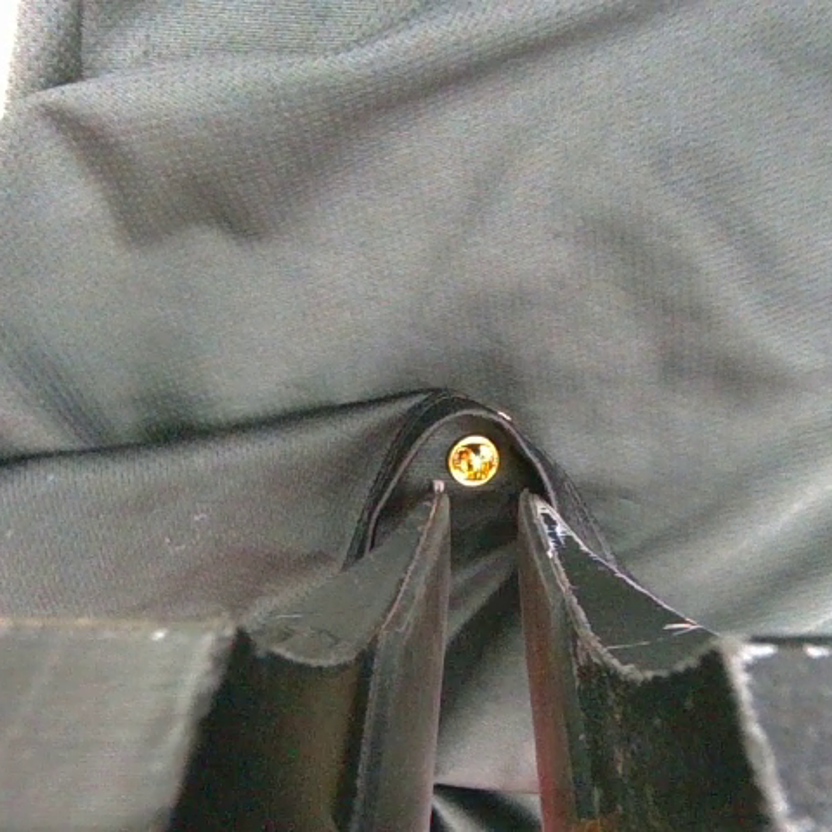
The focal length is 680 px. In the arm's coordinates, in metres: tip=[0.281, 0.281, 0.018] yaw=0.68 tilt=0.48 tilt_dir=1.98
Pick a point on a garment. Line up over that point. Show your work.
Garment: pixel (689, 234)
Going straight down, the gripper lands at: (482, 508)
Offset right in the picture ≈ 0.042 m
Offset up in the picture ≈ 0.057 m
Picture right, in the arm's axes = (cos(yaw), sin(yaw)) = (cos(0.68), sin(0.68)) = (0.778, 0.629)
Picture up, in the arm's axes = (-sin(yaw), cos(yaw)) = (-0.629, 0.778)
Move = offset right * picture right + offset up * picture up = 0.042 * (0.778, 0.629) + 0.057 * (-0.629, 0.778) = (-0.003, 0.071) m
New position = tip + move = (0.281, 0.281) + (-0.003, 0.071) = (0.278, 0.352) m
Length of the move = sqrt((-0.003)^2 + 0.071^2) = 0.071 m
Already lined up (within 0.02 m)? 0.071 >= 0.02, so no
